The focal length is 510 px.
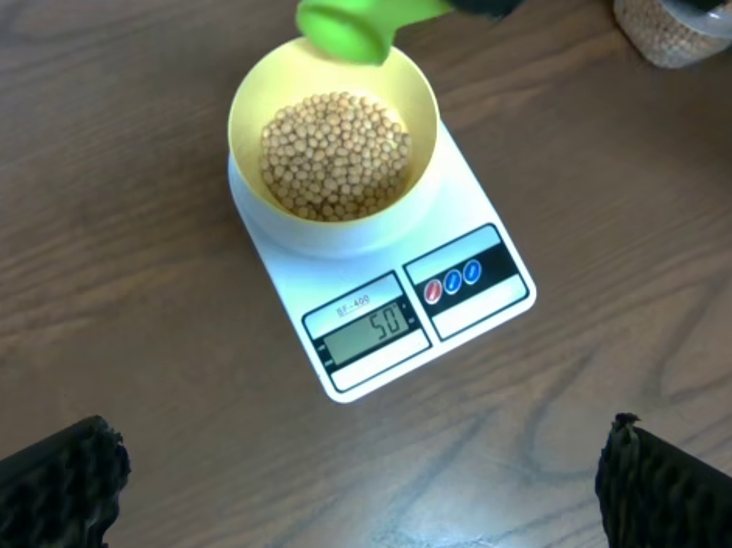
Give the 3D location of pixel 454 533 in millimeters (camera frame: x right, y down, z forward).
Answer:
(55, 160, 310)

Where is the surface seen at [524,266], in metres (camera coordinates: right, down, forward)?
(0.104, -0.005, 0.331)

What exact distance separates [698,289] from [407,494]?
0.791ft

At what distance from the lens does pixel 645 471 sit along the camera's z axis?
0.081m

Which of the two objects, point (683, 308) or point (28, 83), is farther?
point (28, 83)

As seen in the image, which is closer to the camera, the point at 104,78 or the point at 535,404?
the point at 535,404

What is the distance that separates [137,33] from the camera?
0.395 meters

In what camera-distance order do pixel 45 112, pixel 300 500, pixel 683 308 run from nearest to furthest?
pixel 300 500 < pixel 683 308 < pixel 45 112

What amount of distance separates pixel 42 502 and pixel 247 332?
0.881 ft

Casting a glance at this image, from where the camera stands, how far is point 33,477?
7.0 centimetres

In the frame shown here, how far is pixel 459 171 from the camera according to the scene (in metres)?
0.340

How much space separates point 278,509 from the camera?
0.313 meters

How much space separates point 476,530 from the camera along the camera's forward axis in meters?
0.310

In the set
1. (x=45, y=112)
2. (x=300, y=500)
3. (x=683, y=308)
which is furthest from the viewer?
(x=45, y=112)

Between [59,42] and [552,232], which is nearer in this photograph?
[552,232]

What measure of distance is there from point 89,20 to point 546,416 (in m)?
0.453

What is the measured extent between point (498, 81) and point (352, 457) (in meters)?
0.291

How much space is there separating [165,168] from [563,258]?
0.291 meters

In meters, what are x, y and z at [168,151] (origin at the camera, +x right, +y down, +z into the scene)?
(-0.145, -0.090, 0.371)

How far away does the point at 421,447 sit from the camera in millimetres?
321

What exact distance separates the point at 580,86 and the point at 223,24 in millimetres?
281

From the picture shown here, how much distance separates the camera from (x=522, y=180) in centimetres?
36.4

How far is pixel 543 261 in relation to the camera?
1.147ft
